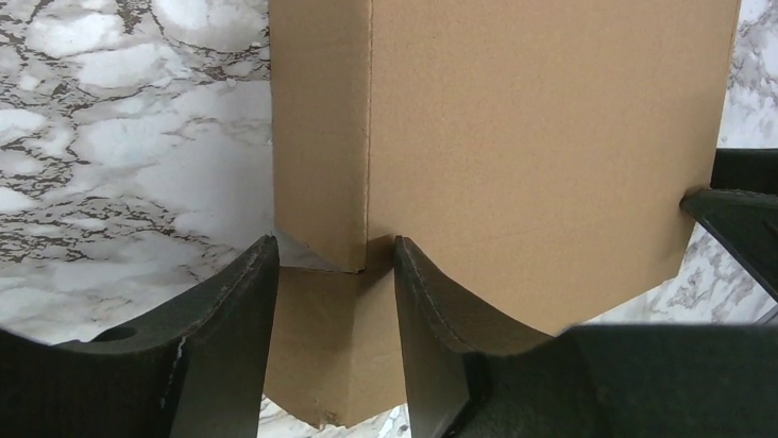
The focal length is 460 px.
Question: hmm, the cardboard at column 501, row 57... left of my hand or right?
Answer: right

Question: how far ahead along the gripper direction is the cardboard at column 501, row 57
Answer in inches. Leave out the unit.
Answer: 2.2

